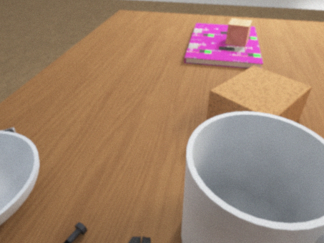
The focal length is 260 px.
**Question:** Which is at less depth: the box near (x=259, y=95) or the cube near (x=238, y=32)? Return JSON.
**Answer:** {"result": "box"}

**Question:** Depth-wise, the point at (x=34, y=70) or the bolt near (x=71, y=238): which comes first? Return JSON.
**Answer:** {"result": "bolt near (x=71, y=238)"}

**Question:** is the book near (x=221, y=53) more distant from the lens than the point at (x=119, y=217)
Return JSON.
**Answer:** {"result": true}

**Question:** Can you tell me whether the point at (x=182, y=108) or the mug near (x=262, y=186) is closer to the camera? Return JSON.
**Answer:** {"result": "mug near (x=262, y=186)"}

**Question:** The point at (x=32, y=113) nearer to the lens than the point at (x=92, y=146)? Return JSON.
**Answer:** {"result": false}

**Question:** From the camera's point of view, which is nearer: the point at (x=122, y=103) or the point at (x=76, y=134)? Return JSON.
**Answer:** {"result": "point at (x=76, y=134)"}

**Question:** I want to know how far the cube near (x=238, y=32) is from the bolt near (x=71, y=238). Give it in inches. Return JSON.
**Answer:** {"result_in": 15.4}

